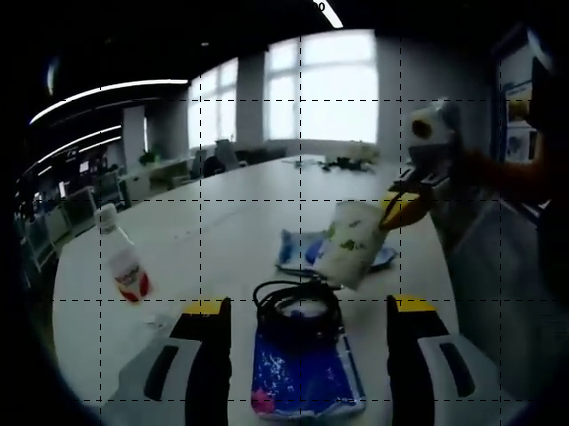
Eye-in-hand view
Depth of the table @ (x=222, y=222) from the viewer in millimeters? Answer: 488 mm.
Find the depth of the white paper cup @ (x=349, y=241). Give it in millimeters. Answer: 174 mm.
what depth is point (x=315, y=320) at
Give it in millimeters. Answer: 184 mm.
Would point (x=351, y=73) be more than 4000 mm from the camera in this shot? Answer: No.
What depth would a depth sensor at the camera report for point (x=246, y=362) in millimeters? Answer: 160 mm.
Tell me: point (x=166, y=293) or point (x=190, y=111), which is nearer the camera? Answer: Point (x=166, y=293).
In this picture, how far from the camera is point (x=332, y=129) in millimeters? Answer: 2333 mm.
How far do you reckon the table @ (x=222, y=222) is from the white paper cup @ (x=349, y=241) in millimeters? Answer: 413 mm.
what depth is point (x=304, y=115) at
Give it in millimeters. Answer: 2424 mm.
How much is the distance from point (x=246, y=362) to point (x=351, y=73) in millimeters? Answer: 2781 mm.
